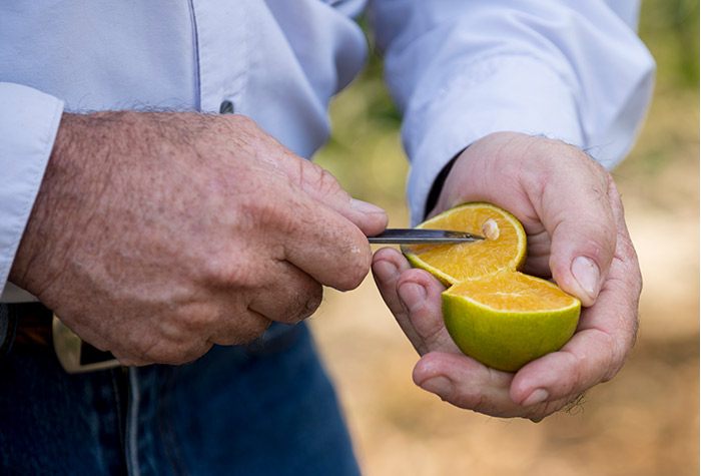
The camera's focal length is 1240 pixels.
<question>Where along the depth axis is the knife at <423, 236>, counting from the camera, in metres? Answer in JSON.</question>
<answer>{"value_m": 0.710}</answer>
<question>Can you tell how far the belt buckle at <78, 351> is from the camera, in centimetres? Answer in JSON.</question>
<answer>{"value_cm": 66.1}</answer>
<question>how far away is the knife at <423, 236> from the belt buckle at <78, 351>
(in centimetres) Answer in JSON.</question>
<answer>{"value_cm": 20.2}</answer>
